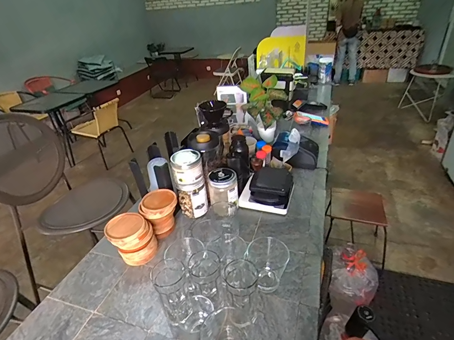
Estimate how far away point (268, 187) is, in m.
0.874
